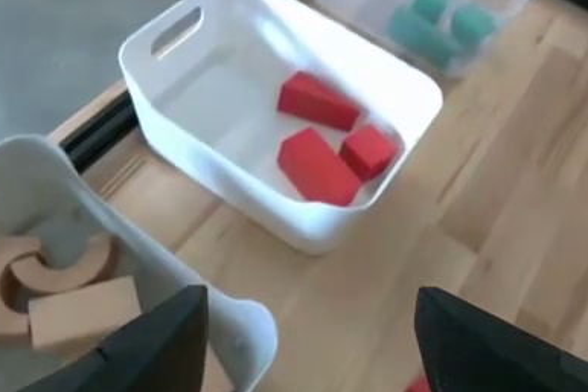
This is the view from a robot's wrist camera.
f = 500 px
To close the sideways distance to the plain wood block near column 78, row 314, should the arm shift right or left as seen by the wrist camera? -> left
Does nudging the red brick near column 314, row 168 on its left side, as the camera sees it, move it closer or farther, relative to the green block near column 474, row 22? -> closer
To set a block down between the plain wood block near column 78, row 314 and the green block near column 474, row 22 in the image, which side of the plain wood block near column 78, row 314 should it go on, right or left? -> right
